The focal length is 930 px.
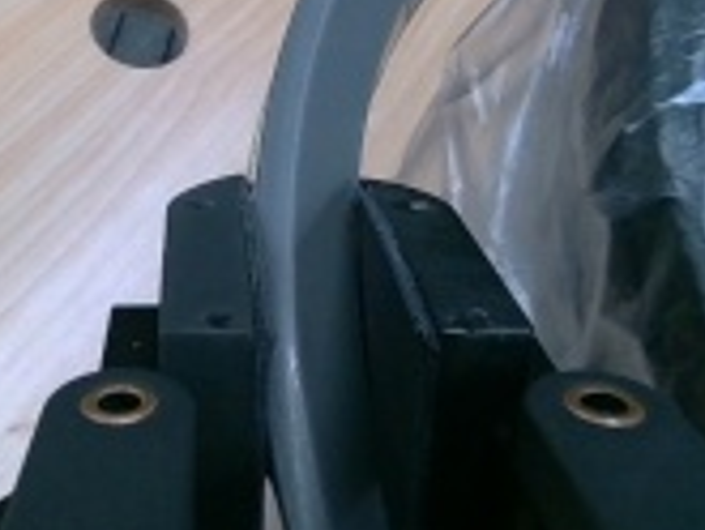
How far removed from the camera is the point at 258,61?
467mm

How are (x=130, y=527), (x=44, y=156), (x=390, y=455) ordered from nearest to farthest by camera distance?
1. (x=130, y=527)
2. (x=390, y=455)
3. (x=44, y=156)

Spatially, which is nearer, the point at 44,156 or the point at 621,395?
the point at 621,395

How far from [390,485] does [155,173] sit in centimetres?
35.3

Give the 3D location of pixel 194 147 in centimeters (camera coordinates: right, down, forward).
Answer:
(-7.6, -5.6, 43.4)

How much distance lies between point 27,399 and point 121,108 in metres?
0.15

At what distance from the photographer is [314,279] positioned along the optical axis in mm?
95

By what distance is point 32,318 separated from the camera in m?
0.37

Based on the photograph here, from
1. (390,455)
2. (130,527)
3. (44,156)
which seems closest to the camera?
(130,527)

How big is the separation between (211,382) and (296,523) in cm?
1.7

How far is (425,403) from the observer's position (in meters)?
0.08

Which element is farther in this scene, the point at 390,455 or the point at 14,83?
the point at 14,83

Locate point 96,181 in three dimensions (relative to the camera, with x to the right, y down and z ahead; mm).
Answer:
(-117, -38, 410)

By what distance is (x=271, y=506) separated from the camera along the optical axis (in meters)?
0.09

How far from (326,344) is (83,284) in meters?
0.32

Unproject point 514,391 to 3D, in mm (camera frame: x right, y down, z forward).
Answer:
(13, 10, 78)

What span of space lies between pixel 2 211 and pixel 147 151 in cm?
7.3

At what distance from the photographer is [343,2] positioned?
105mm

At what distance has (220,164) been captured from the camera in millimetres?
434

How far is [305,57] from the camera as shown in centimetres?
10.1

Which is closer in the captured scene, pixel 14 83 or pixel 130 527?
pixel 130 527

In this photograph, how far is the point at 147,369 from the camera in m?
0.07
